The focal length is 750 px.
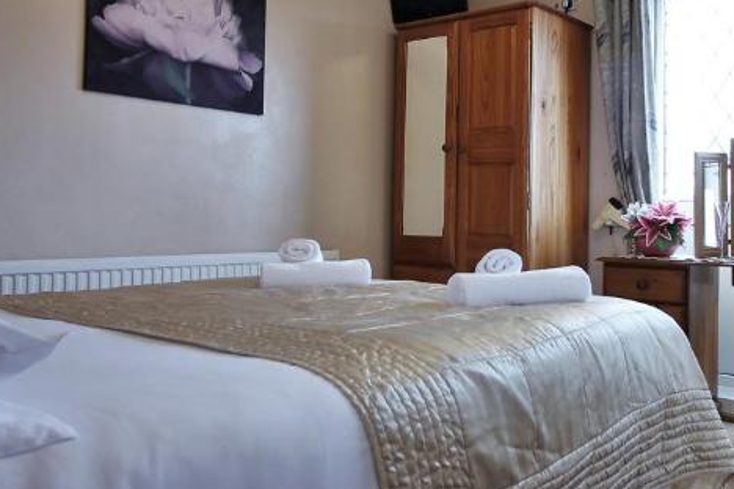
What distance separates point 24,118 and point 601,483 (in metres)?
2.42

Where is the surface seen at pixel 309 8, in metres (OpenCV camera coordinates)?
(-0.28, -1.21, 3.86)

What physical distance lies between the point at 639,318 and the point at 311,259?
3.74ft

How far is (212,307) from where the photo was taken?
1684mm

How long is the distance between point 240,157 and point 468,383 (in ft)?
8.59

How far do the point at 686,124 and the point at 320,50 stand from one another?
199 centimetres

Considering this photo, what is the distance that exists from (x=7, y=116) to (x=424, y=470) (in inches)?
94.5

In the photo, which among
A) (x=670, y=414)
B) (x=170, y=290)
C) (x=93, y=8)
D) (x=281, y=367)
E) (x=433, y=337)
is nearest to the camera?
(x=281, y=367)

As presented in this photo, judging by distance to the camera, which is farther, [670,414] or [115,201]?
[115,201]

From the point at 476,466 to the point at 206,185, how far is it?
2581 millimetres

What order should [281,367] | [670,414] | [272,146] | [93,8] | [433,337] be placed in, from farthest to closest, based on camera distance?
[272,146] > [93,8] > [670,414] > [433,337] > [281,367]

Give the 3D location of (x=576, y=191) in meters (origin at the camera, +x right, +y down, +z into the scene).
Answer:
(1.16, -0.29, 4.03)

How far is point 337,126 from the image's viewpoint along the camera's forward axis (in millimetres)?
4042

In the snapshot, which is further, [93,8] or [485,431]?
[93,8]

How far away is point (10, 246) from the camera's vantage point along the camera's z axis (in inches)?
112

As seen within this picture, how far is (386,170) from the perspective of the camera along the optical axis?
435 cm

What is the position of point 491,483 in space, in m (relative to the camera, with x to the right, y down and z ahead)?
(0.19, 0.35, 1.11)

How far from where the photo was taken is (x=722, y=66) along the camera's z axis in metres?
3.73

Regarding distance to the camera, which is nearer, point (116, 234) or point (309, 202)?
point (116, 234)

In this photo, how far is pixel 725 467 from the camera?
172 centimetres

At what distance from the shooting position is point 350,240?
13.5 feet

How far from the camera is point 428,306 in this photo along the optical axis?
5.52 feet

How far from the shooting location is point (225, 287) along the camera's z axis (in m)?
2.21
